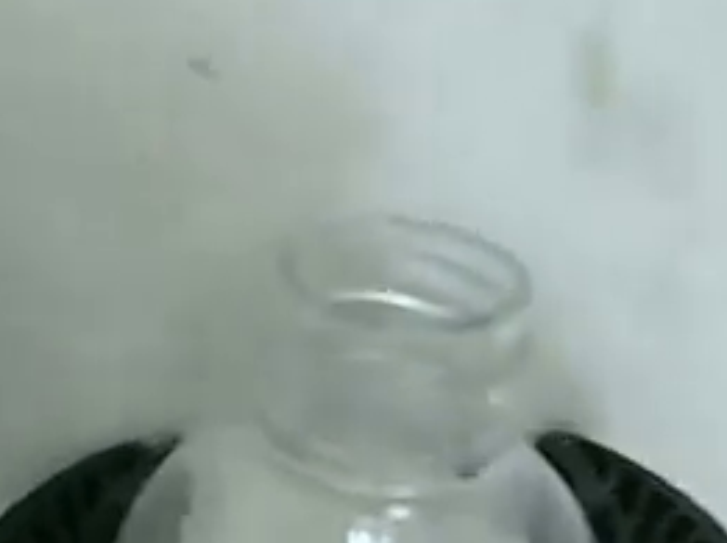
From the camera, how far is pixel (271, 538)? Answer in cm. 13
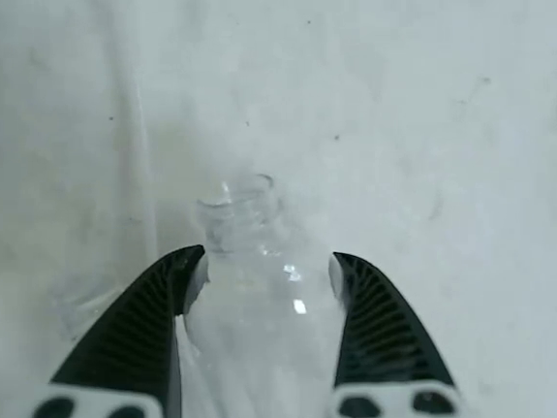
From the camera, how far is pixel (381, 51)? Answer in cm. 15
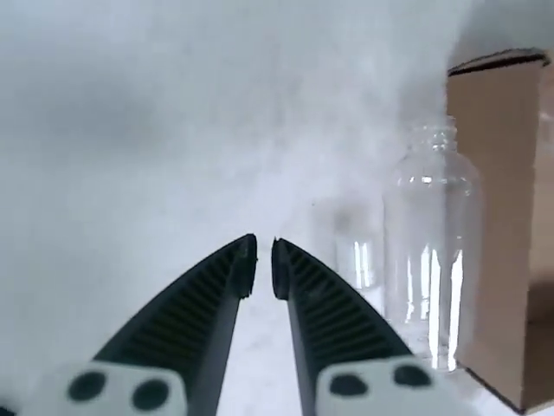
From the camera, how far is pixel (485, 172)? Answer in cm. 18
